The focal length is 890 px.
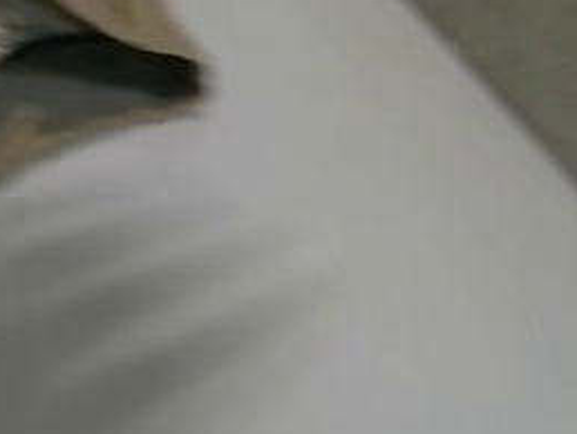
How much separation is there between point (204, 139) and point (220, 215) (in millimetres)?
46

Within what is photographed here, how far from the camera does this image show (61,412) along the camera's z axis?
256 mm

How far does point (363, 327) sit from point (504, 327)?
10.1 centimetres

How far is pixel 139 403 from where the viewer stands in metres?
0.276

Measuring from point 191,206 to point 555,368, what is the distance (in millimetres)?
204

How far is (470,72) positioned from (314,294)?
0.367 m

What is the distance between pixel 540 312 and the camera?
48.0cm

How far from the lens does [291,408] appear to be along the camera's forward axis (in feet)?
1.035

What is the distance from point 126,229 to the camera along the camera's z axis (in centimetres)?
32.5

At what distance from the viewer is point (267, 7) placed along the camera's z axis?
1.743ft

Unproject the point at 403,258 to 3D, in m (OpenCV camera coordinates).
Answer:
(0.053, 0.019, 0.428)

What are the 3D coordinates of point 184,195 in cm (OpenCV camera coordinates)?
(-4.3, -0.9, 35.8)

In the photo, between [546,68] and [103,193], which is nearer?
[103,193]

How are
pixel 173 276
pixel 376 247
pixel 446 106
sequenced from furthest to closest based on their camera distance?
pixel 446 106, pixel 376 247, pixel 173 276

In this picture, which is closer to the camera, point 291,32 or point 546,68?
point 291,32

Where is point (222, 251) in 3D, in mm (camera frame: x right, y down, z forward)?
(-26, 13, 349)

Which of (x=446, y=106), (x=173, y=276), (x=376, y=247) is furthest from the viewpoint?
(x=446, y=106)

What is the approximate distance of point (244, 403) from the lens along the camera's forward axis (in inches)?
11.93

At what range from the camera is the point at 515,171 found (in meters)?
0.603

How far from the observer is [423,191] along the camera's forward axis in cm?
49.1

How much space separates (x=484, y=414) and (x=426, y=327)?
4.3 cm

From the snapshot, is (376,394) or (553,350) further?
(553,350)

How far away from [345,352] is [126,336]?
99mm
